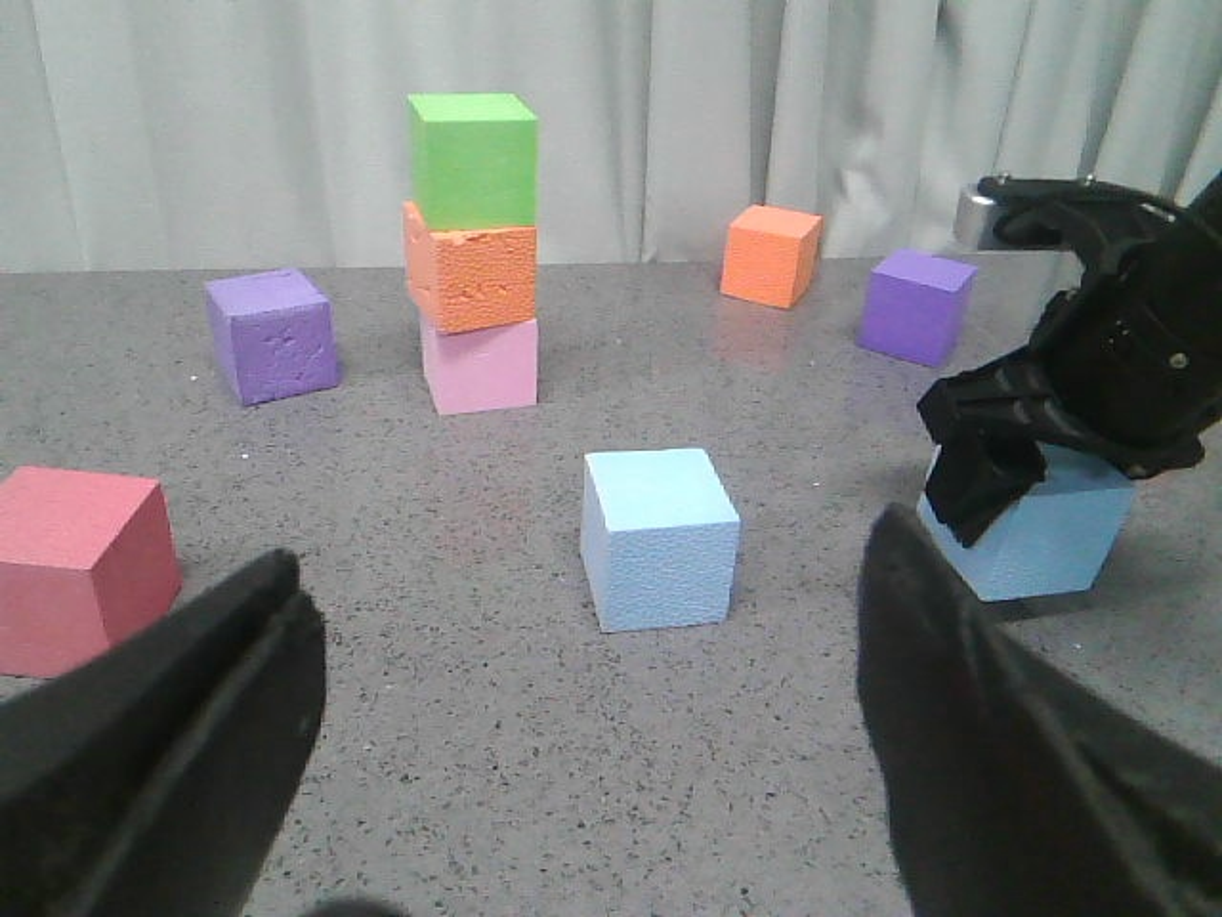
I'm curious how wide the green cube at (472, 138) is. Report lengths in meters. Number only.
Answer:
0.066
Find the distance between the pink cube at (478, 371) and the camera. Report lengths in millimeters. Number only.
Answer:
568
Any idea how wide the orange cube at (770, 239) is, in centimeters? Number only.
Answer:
7.3
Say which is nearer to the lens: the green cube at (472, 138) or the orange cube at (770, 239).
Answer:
green cube
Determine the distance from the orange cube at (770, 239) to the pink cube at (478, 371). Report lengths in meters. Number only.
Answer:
0.279
